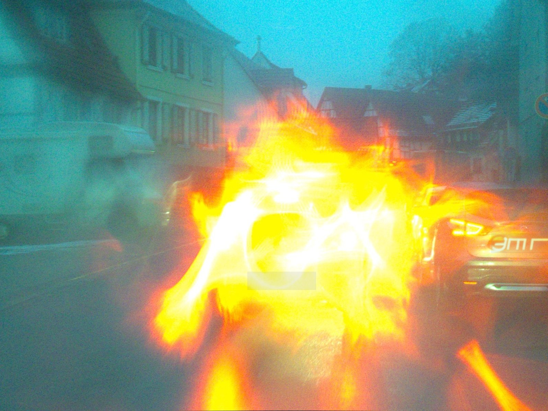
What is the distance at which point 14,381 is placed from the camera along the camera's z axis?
8.84m

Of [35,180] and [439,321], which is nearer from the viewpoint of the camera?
[439,321]

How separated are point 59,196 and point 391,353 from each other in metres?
19.8

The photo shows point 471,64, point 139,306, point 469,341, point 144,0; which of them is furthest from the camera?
point 144,0

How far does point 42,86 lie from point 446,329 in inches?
971

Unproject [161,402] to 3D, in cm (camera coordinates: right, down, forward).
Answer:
(-79, 137, 822)

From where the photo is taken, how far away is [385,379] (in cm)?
941

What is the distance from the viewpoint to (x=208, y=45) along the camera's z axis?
49.1 metres

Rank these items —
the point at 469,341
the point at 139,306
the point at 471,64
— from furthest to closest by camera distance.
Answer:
the point at 471,64 > the point at 139,306 > the point at 469,341

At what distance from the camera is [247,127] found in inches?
2726

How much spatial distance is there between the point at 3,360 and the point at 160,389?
1777 millimetres

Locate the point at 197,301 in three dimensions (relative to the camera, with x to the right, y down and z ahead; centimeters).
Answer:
(-76, 95, 1168)

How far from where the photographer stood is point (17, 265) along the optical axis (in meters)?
19.8

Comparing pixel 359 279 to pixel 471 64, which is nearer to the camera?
pixel 359 279

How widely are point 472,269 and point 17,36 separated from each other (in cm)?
2513

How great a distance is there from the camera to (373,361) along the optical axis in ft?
33.5

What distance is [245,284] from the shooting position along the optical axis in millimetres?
11840

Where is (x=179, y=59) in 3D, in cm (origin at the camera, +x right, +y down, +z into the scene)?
(-369, -566, 4574)

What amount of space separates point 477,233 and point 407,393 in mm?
4542

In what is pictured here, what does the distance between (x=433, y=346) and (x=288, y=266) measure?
166cm

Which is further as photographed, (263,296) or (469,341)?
(469,341)

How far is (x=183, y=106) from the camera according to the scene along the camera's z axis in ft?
152

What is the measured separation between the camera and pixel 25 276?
1752 cm
